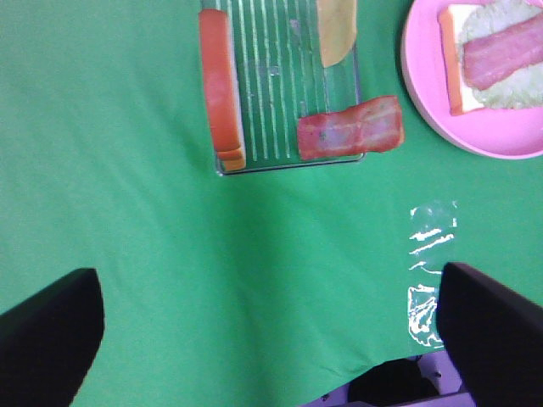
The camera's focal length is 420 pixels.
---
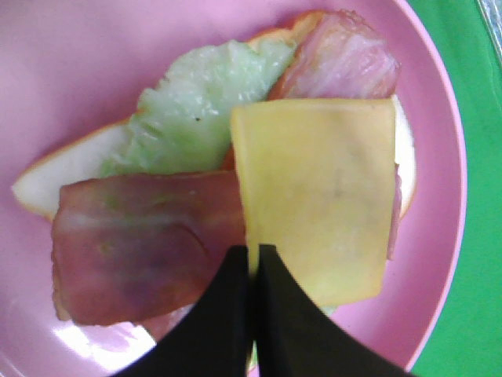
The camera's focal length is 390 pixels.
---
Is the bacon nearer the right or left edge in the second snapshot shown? Left
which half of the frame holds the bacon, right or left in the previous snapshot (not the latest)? Right
